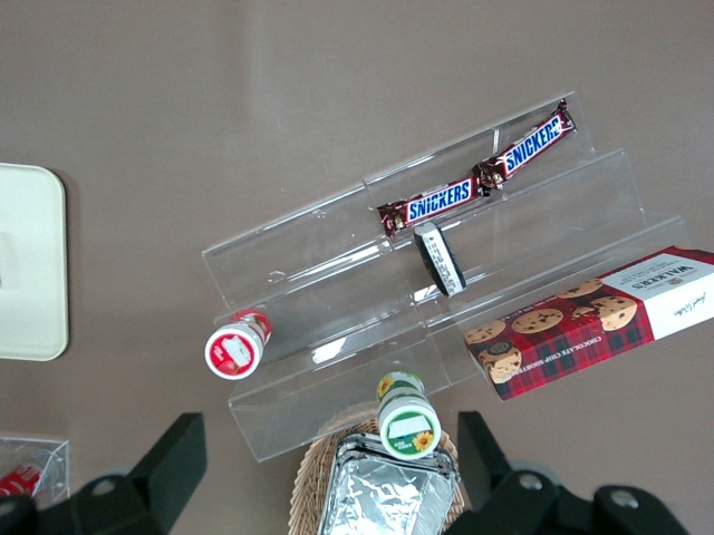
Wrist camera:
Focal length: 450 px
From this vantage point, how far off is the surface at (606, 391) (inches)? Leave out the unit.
24.1
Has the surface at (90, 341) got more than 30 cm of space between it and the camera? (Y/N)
Y
